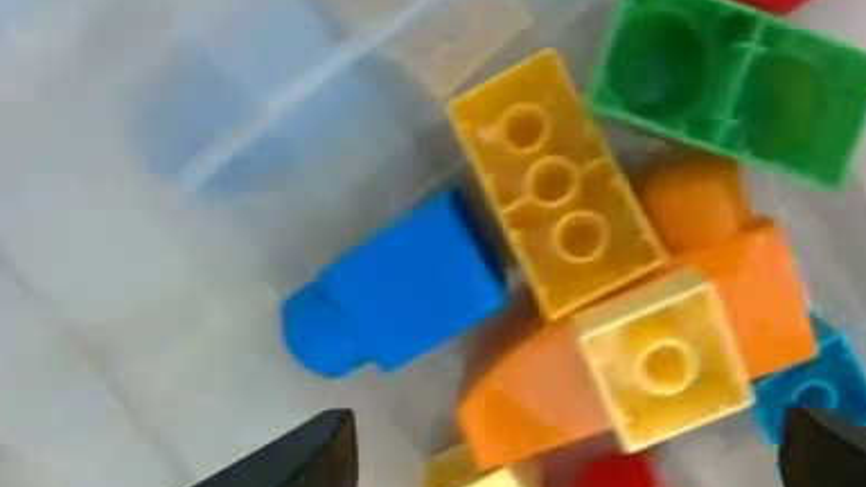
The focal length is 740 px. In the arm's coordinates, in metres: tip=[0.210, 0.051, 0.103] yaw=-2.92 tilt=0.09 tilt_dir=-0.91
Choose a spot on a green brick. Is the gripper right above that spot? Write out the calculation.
Green brick: at (729, 80)
Spot straight below the gripper: (574, 324)
Error right in the picture ≈ 0.034 m
Error up in the picture ≈ 0.056 m
Picture right, in the arm's axes = (cos(yaw), sin(yaw)) = (cos(-2.92), sin(-2.92)) = (-0.976, -0.220)
Picture up, in the arm's axes = (-sin(yaw), cos(yaw)) = (0.220, -0.976)
Move = error right × picture right + error up × picture up = 0.034 × (-0.976, -0.220) + 0.056 × (0.220, -0.976) = (-0.021, -0.062) m
Goal = tip + move = (0.210, 0.051) + (-0.021, -0.062) = (0.189, -0.011) m
Length of the move = √((-0.021)² + (-0.062)²) = 0.065 m
Lined up (within 0.02 m)? 0.065 ≥ 0.02, so no
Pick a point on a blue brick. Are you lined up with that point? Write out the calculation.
Blue brick: at (413, 285)
Spot straight below the gripper: (574, 324)
Error right in the picture ≈ -0.039 m
Error up in the picture ≈ 0.007 m
Picture right, in the arm's axes = (cos(yaw), sin(yaw)) = (cos(-2.92), sin(-2.92)) = (-0.976, -0.220)
Picture up, in the arm's axes = (-sin(yaw), cos(yaw)) = (0.220, -0.976)
Move = error right × picture right + error up × picture up = -0.039 × (-0.976, -0.220) + 0.007 × (0.220, -0.976) = (0.040, 0.002) m
Goal = tip + move = (0.210, 0.051) + (0.040, 0.002) = (0.250, 0.053) m
Length of the move = √(0.040² + 0.002²) = 0.040 m
Lined up (within 0.02 m)? 0.040 ≥ 0.02, so no
